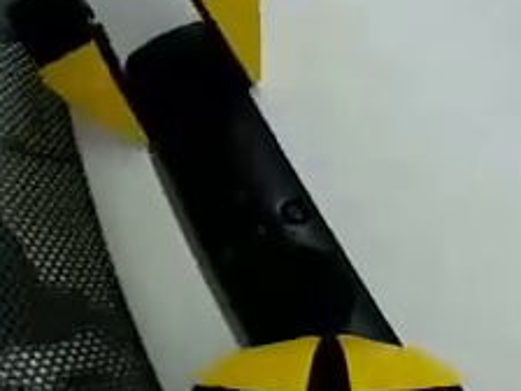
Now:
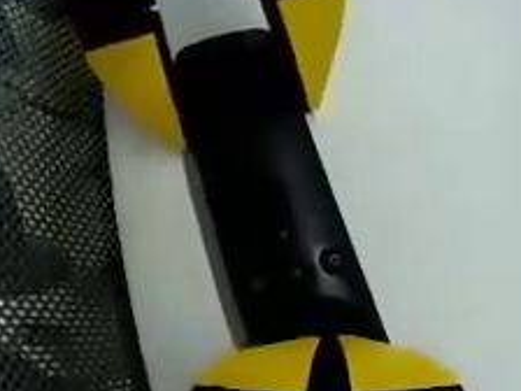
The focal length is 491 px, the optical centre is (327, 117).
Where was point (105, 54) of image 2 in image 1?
[56, 68]
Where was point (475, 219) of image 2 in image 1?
[434, 158]
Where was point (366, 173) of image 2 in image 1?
[320, 135]
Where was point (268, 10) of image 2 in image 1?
[194, 1]
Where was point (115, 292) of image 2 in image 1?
[109, 293]
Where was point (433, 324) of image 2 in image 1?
[412, 266]
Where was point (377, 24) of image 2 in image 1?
out of view
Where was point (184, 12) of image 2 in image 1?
[131, 25]
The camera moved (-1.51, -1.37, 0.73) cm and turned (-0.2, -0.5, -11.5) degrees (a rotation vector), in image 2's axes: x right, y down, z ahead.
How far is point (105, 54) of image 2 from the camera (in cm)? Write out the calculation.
Same point in image 1: (56, 68)
Lens distortion: too large to triangulate
Depth ≈ 12.5 cm
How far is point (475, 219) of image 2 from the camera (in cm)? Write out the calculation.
Same point in image 1: (434, 158)
Lens distortion: too large to triangulate
Depth ≈ 15.7 cm
